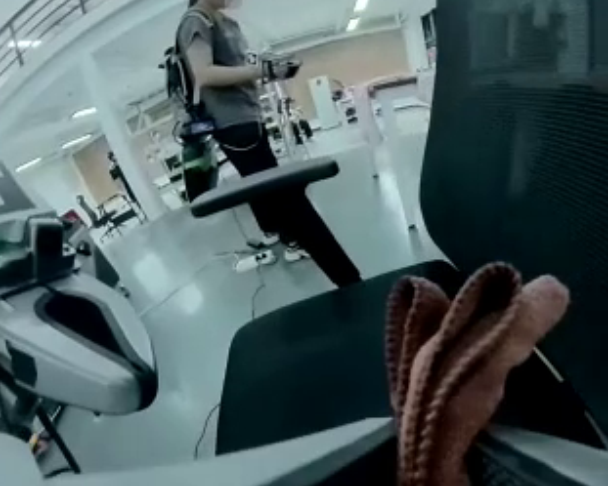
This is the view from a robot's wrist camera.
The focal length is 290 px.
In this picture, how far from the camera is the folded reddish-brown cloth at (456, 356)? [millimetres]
77 mm

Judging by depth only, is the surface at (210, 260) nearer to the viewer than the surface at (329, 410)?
no

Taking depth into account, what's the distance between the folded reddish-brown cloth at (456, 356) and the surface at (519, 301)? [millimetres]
27 mm

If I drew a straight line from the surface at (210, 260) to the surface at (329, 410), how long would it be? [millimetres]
2059 mm

